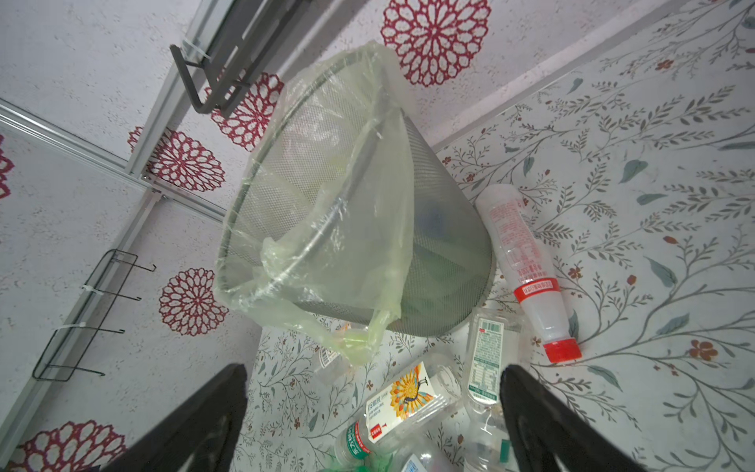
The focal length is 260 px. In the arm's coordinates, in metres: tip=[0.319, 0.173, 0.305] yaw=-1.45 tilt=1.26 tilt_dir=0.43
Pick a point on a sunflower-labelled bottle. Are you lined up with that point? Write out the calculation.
Sunflower-labelled bottle: pixel (418, 400)
Going straight down, the gripper lands at: (574, 421)
Error right in the image ≈ -0.131 m
Error up in the image ≈ 0.023 m
Image right, in the arm's axes = (cos(yaw), sin(yaw)) = (cos(-1.45), sin(-1.45)) = (0.121, -0.993)
Image up, in the arm's axes = (-sin(yaw), cos(yaw)) = (0.993, 0.121)
Move = error right × image right + error up × image up = -0.131 × (0.121, -0.993) + 0.023 × (0.993, 0.121) = (0.007, 0.133) m
Target = tip + move = (0.319, 0.173) + (0.007, 0.133) = (0.326, 0.306) m
Length of the move = √(0.007² + 0.133²) = 0.133 m
Lined up (within 0.02 m)? 0.133 ≥ 0.02, so no
